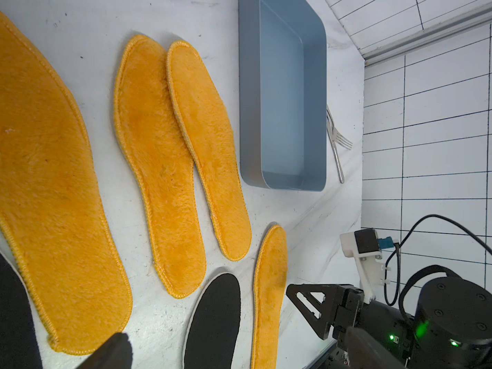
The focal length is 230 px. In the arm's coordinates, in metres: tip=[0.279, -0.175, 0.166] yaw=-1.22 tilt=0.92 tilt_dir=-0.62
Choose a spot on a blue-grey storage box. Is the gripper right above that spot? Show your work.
Blue-grey storage box: pixel (282, 108)
Going straight down, the gripper lands at: (103, 273)
Gap right in the image ~ 0.275 m
Gap up in the image ~ 0.205 m
Image right, in the arm's axes = (cos(yaw), sin(yaw)) = (cos(-1.22), sin(-1.22)) = (0.344, -0.939)
Image up, in the arm's axes = (-sin(yaw), cos(yaw)) = (0.939, 0.344)
Move = gap right * image right + gap up * image up = 0.275 * (0.344, -0.939) + 0.205 * (0.939, 0.344) = (0.287, -0.188) m
Goal = tip + move = (0.279, -0.175) + (0.287, -0.188) = (0.566, -0.363) m
Distance to move = sqrt(0.287**2 + (-0.188)**2) = 0.343 m
Lined up (within 0.02 m)? 0.343 >= 0.02, so no
